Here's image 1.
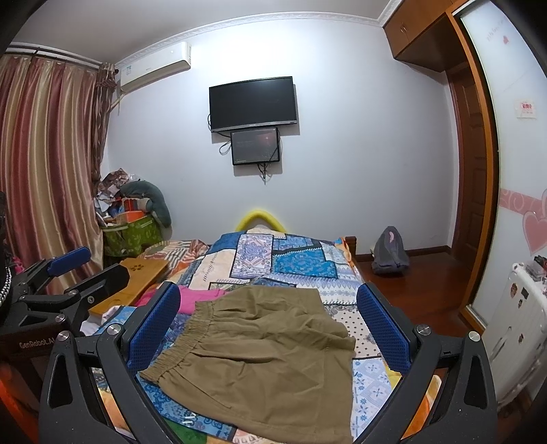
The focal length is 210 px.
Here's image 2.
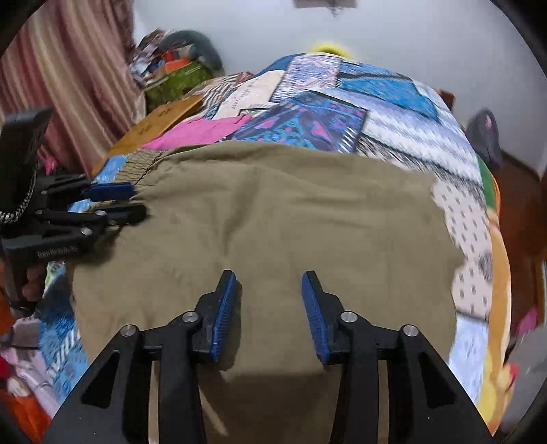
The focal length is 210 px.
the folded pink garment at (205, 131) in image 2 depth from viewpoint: 412 mm
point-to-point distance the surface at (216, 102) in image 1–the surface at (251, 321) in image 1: 1751 mm
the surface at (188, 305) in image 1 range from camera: 608 mm
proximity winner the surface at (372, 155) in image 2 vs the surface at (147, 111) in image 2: the surface at (372, 155) in image 2
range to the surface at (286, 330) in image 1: 428 mm
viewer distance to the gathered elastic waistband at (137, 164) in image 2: 226 mm
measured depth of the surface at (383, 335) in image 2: 67 mm
